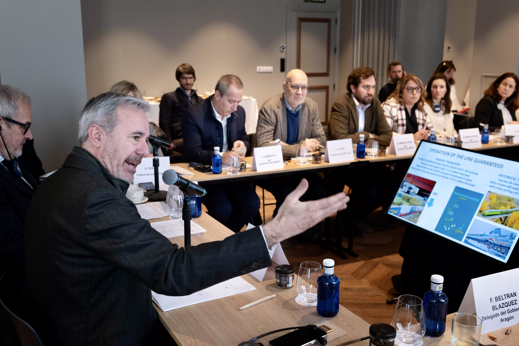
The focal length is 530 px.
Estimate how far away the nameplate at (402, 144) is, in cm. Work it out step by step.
Endpoints: (389, 146), (415, 146)
True size ≈ 19.5 cm
Apparent size = 415 − 389 = 26 px
Distance from the camera = focal length × true size ÷ apparent size = 530 × 19.5 ÷ 26 = 397.5 cm
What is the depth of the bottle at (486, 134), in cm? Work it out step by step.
Endpoints: (485, 124), (484, 143)
True size ≈ 15.9 cm
Apparent size = √((485 − 484)² + (143 − 124)²) = 19 px
Distance from the camera = focal length × true size ÷ apparent size = 530 × 15.9 ÷ 19 = 443.5 cm
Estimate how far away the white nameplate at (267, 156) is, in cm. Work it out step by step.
Endpoints: (251, 164), (283, 163)
True size ≈ 20.3 cm
Apparent size = √((283 − 251)² + (164 − 163)²) = 32 px
Distance from the camera = focal length × true size ÷ apparent size = 530 × 20.3 ÷ 32 = 336.2 cm
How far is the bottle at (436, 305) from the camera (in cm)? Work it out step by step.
Endpoints: (435, 274), (435, 336)
True size ≈ 16.7 cm
Apparent size = 336 − 274 = 62 px
Distance from the camera = focal length × true size ÷ apparent size = 530 × 16.7 ÷ 62 = 142.8 cm
